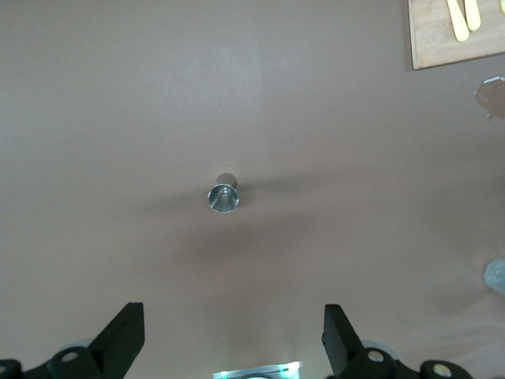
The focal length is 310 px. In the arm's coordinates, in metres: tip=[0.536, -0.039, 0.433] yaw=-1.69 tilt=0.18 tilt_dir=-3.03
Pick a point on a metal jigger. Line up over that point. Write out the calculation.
Metal jigger: at (224, 196)
Spot straight below the gripper: (240, 166)
Offset right in the image ≈ -0.026 m
Offset up in the image ≈ -0.030 m
Image right, in the arm's axes = (cos(yaw), sin(yaw)) = (cos(-1.69), sin(-1.69)) = (-0.119, -0.993)
Image up, in the arm's axes = (-sin(yaw), cos(yaw)) = (0.993, -0.119)
Move = offset right × image right + offset up × image up = -0.026 × (-0.119, -0.993) + (-0.030) × (0.993, -0.119) = (-0.027, 0.029) m
Goal = tip + move = (0.536, -0.039) + (-0.027, 0.029) = (0.509, -0.010) m
Length of the move = √((-0.027)² + 0.029²) = 0.040 m
Already lined up (within 0.02 m)? 0.040 ≥ 0.02, so no
